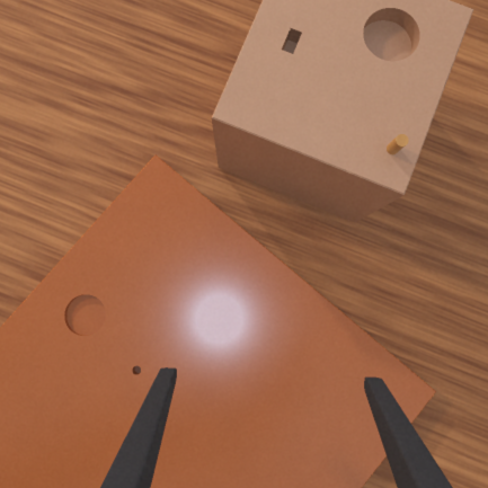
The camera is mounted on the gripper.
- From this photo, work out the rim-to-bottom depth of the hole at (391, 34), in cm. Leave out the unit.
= 0.9
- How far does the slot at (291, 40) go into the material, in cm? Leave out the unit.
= 0.9
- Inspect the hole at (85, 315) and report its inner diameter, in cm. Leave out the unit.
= 2.0
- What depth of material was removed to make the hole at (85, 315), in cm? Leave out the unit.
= 0.3
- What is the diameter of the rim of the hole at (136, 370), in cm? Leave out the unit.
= 0.4
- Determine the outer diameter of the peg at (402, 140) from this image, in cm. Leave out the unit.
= 0.4
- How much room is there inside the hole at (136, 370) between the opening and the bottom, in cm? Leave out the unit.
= 0.5
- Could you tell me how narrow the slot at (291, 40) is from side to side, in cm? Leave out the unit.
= 0.5
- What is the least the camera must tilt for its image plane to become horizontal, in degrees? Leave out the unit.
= 6
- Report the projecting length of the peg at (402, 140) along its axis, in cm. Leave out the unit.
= 1.0
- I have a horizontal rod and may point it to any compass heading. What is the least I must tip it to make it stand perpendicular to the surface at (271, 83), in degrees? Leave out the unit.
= 90
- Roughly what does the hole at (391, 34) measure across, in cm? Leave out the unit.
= 2.1
